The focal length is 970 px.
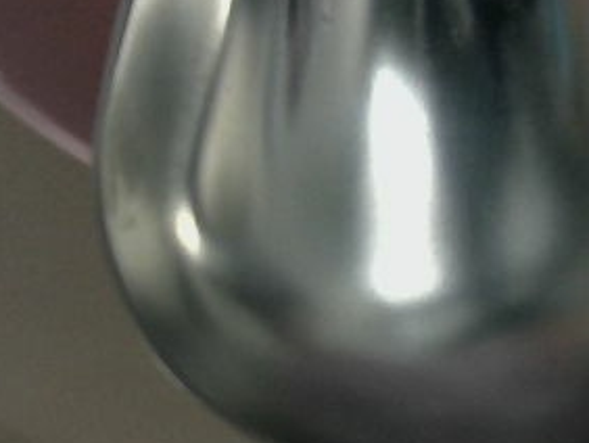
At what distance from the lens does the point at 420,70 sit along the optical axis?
106 millimetres

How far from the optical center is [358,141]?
10.4 cm

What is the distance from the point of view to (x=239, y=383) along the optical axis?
10.5cm

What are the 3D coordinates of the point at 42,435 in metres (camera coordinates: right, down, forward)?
(-0.092, 0.079, 0.354)

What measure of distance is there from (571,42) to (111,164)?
0.054m

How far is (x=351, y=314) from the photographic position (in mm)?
101

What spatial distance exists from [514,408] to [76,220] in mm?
217

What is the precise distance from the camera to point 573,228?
0.102m

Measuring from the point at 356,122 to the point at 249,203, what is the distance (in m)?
0.014

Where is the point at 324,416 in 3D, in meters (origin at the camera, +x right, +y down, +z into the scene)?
(0.003, 0.021, 0.100)

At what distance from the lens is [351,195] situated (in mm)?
103

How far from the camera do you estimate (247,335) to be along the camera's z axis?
10.4cm

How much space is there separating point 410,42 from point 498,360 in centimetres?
3.6

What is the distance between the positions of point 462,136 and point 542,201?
0.036 ft

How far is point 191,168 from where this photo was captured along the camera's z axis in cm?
11.0

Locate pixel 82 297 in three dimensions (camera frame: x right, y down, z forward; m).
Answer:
(-0.068, 0.025, 0.313)

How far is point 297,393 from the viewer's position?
4.01 inches

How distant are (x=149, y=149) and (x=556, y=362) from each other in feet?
0.168
